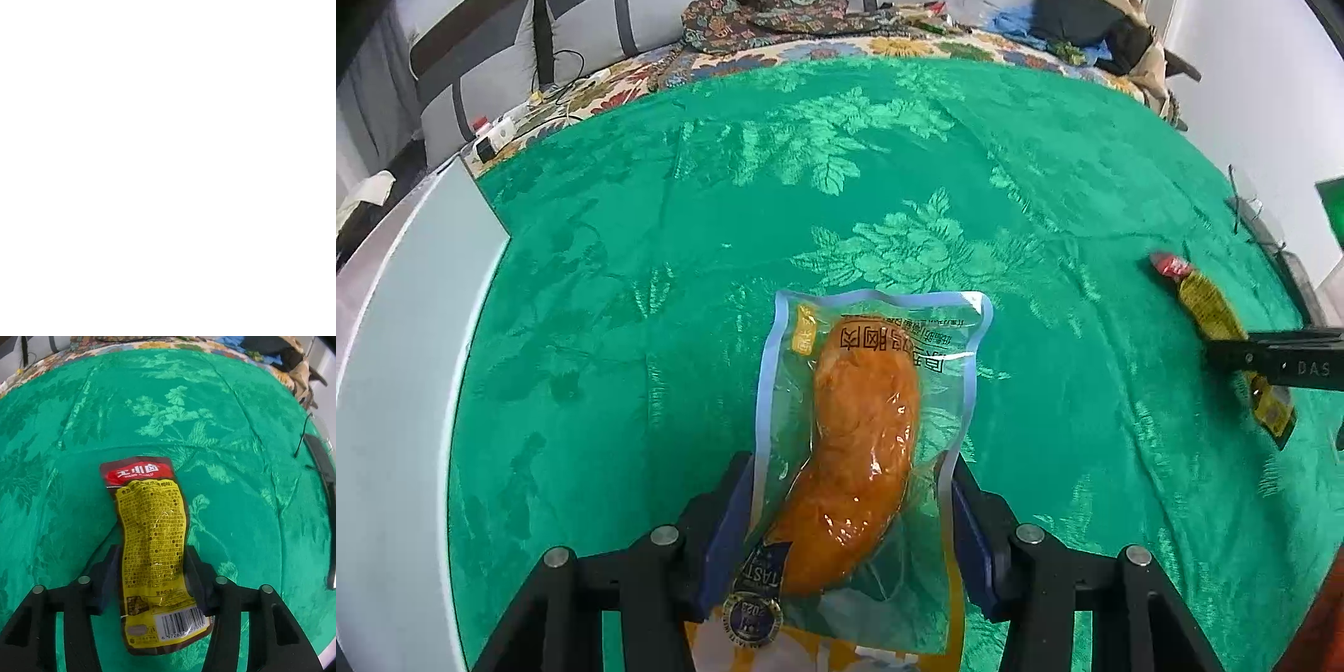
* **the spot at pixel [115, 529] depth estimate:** 12.9 cm.
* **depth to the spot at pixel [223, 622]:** 5.0 cm.
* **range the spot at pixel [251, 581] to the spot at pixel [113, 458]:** 17.7 cm.
